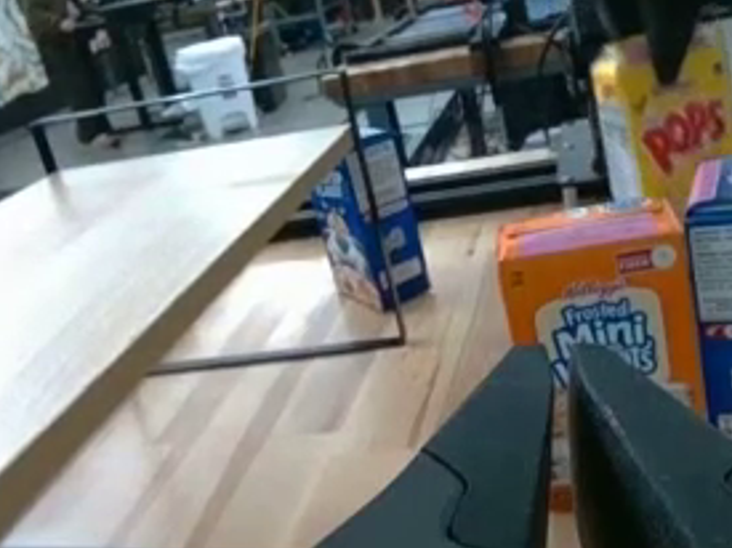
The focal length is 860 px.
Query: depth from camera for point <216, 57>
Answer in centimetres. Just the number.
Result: 441.7
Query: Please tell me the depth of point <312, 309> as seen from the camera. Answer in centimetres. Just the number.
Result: 66.1
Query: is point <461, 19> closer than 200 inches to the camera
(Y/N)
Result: Y
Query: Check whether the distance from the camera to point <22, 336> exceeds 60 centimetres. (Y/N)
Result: N
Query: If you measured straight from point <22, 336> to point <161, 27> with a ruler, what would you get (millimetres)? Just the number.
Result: 4514
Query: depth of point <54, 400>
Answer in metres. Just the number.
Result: 0.250
